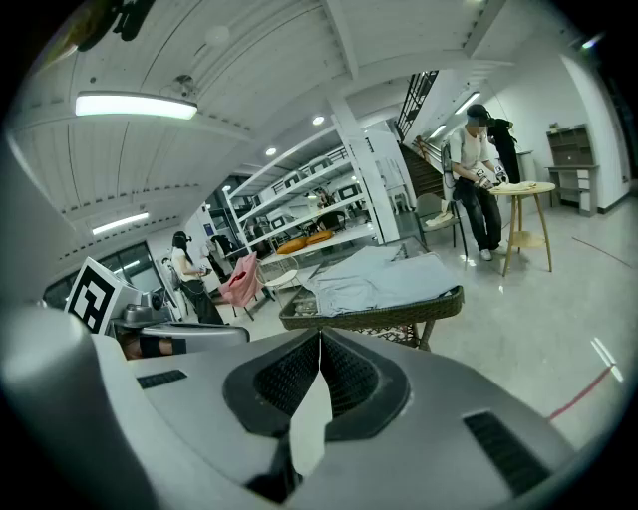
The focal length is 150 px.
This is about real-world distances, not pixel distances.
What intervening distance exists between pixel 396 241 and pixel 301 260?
2.377 metres

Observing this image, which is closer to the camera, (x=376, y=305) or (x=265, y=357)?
(x=265, y=357)

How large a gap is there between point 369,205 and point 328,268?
104.4cm

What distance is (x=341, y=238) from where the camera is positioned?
1.881 m

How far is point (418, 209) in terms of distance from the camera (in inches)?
66.37

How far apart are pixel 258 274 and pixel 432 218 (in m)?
2.638

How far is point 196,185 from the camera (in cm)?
276.1

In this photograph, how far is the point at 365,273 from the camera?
2.056 feet

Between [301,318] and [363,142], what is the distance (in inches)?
86.79

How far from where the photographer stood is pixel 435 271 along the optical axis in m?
0.427

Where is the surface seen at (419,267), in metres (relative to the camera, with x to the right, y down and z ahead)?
(0.361, 0.046, 0.492)

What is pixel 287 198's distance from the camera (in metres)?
2.306

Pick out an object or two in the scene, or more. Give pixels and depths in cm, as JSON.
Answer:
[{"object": "pants", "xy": [384, 279], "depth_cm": 52.2}]

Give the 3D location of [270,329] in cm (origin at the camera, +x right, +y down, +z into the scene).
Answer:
(-59.9, 90.1, 166.6)

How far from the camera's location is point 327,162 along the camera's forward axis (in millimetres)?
1714

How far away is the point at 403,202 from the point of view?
378.0cm

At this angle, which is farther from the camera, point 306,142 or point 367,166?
point 367,166
